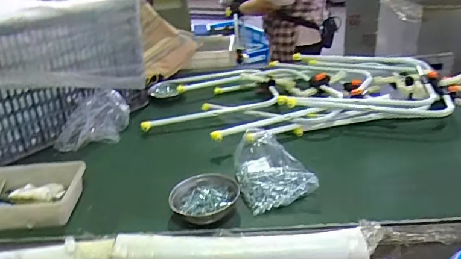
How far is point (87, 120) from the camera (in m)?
1.08
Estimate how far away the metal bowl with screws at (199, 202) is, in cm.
84.5
